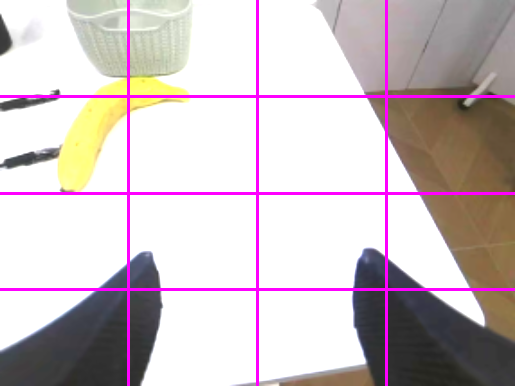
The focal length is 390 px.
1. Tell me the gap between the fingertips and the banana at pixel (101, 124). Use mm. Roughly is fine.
365 mm
